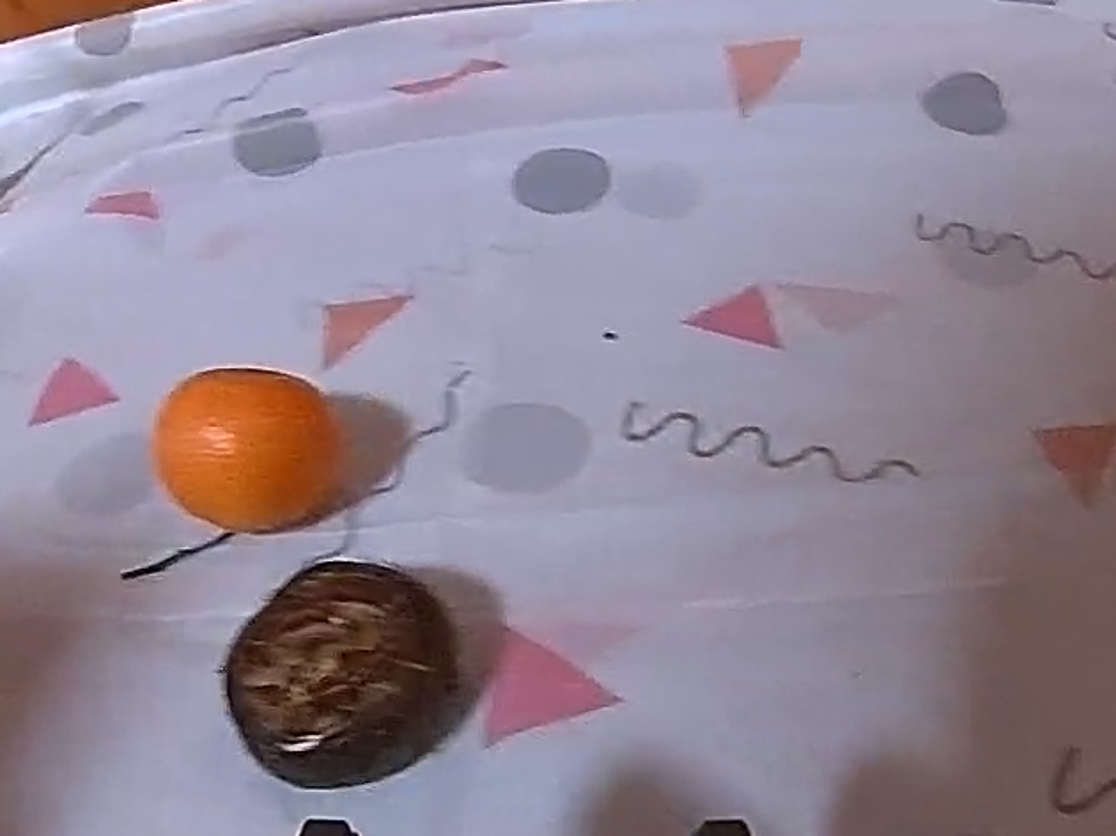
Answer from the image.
required jaw opening for the dark round fruit at (344, 668): 0.04 metres.
viewer distance to the dark round fruit at (344, 668): 0.19 metres.
